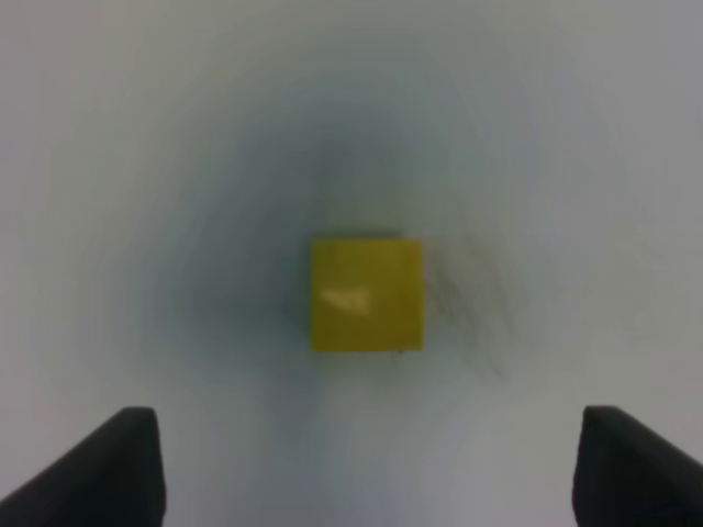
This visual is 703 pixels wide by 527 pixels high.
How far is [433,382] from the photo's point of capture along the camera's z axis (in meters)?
0.27

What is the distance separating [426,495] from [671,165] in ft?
0.55

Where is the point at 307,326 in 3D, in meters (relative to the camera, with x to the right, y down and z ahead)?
(-0.018, 0.027, 0.270)

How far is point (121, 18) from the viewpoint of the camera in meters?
0.26

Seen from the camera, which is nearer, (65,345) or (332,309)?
(332,309)

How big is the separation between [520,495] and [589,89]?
16.9 cm

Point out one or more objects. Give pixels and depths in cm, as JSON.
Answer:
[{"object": "yellow cube", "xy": [367, 295], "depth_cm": 23.7}]

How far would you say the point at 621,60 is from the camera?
0.28m

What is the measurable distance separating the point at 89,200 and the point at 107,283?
1.31 inches

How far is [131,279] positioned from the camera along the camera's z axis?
0.868ft

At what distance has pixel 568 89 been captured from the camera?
0.900ft

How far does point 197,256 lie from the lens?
0.27 m

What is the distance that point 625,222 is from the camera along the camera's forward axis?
0.28 m

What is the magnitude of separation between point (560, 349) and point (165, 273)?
0.16m

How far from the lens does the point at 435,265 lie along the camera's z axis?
0.27 meters

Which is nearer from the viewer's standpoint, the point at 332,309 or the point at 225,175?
the point at 332,309

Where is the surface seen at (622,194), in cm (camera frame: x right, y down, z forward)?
(11.2, -2.7, 27.6)
